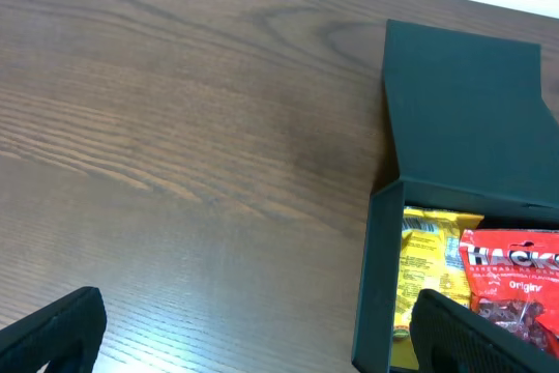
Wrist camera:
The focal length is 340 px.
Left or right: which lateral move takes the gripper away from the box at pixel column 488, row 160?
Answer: Left.
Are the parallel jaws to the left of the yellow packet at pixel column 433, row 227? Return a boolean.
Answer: True
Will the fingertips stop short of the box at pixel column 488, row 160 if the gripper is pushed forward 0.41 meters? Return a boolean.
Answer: False
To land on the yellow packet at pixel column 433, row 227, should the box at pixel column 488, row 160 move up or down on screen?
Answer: Down.
